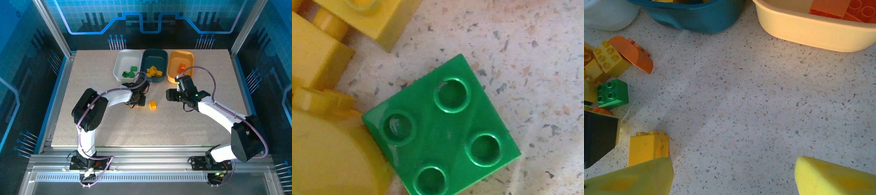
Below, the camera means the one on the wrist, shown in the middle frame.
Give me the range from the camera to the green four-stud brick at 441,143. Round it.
7 centimeters
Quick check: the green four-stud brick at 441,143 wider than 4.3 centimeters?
nope
